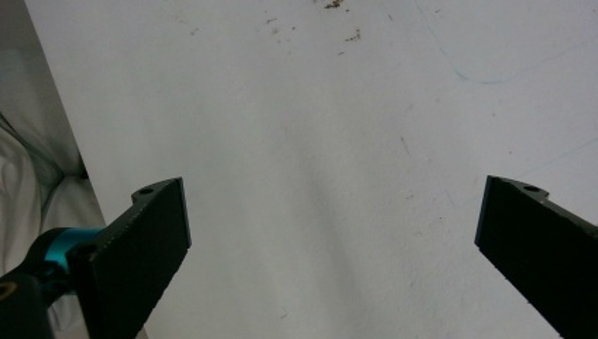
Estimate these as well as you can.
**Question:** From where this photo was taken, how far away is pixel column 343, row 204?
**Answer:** About 9.2 inches

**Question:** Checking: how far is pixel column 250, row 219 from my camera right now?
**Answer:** About 9.3 inches

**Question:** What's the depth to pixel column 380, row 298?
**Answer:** About 8.9 inches

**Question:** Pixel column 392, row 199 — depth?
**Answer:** About 9.2 inches

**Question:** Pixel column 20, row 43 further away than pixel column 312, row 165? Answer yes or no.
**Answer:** Yes

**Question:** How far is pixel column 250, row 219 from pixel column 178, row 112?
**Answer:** About 4.1 inches

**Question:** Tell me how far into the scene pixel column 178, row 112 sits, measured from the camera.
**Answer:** About 9.7 inches

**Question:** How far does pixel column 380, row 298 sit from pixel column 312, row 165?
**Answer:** About 4.4 inches

